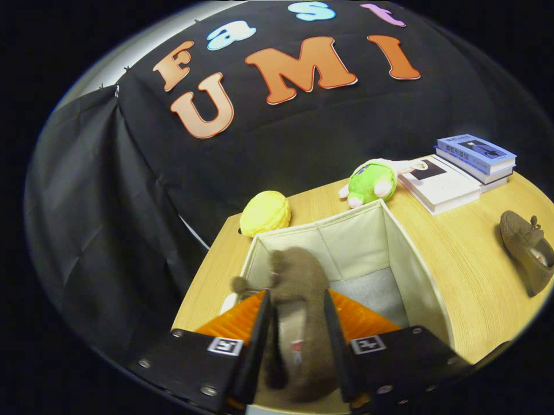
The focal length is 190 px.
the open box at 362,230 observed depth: 236 millimeters
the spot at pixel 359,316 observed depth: 84 millimeters
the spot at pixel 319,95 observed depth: 564 millimeters
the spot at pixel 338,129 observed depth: 630 millimeters
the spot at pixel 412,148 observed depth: 600 millimeters
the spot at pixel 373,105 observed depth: 546 millimeters
